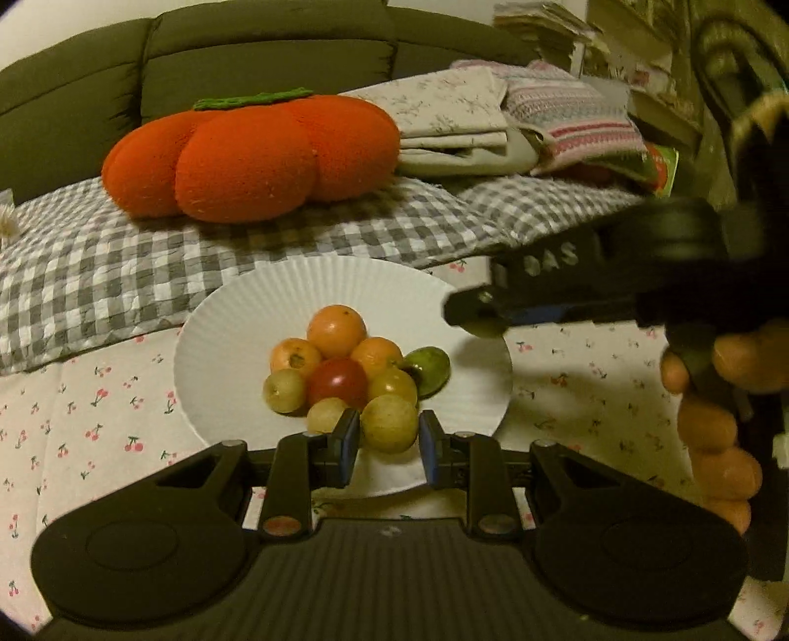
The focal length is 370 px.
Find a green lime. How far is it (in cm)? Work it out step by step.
Position in the image: (430, 370)
Edge pixels: (414, 350), (441, 388)
Apparent size = √((441 - 414)² + (388 - 350)²) = 47 px
Actual size ≈ 2.9 cm
Depth = focal length · actual size / apparent size = 370 · 2.9 / 47 = 22.8 cm
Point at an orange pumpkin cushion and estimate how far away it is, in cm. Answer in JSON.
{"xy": [251, 158], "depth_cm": 26.3}
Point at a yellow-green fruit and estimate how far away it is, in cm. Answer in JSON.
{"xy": [389, 422], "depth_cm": 15.0}
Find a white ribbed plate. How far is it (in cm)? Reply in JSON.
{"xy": [276, 295], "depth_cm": 27.1}
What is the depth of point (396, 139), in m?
0.36
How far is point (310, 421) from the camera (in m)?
0.18
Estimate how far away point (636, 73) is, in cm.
135.6
